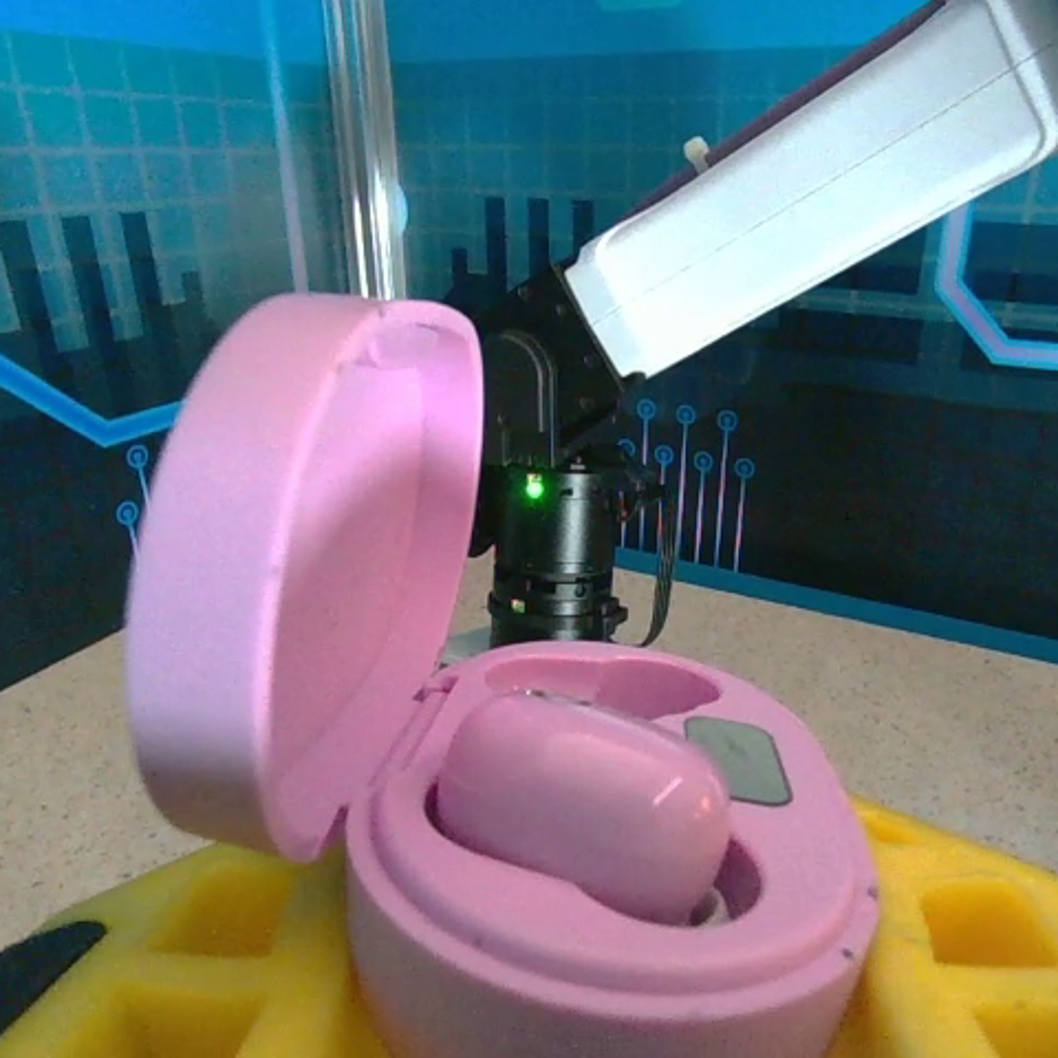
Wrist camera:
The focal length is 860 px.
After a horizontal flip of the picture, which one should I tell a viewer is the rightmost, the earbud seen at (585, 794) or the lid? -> the lid
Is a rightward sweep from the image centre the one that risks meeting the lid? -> no
